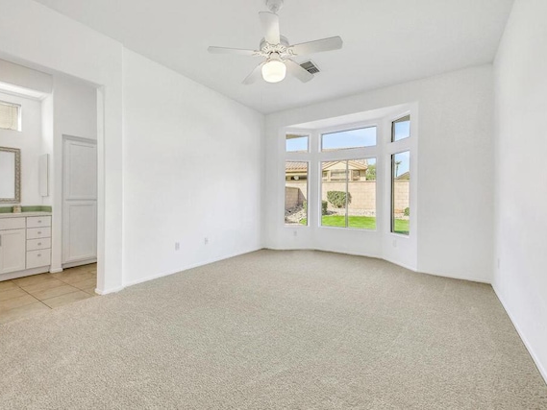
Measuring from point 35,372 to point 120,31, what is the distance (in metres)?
3.44

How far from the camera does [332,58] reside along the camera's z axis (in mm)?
3873

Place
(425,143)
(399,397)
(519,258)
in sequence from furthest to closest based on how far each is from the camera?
(425,143) → (519,258) → (399,397)

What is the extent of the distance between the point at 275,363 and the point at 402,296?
214 centimetres

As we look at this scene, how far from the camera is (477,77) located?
416cm

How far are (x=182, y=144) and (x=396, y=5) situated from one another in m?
3.26

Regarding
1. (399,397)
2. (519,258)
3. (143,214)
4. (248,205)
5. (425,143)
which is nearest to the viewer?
(399,397)

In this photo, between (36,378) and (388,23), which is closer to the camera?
(36,378)

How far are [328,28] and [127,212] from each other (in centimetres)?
333

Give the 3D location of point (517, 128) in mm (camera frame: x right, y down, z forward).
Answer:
(2305, -730, 2757)

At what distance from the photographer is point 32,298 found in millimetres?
3196

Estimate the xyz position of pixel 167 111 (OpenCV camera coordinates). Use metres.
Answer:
(-1.60, -1.40, 4.12)

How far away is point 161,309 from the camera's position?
288 cm

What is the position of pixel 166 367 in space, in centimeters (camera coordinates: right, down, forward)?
(-75, 113, 191)

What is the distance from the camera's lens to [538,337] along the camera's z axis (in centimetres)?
209

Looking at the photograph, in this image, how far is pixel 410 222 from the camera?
4.84 metres

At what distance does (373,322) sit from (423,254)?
2.37 m

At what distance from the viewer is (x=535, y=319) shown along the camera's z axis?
216 centimetres

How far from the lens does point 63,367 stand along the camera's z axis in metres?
1.86

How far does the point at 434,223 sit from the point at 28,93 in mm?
6799

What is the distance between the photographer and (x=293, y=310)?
9.72 feet

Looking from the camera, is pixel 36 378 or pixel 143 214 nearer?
pixel 36 378

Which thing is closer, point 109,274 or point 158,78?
point 109,274
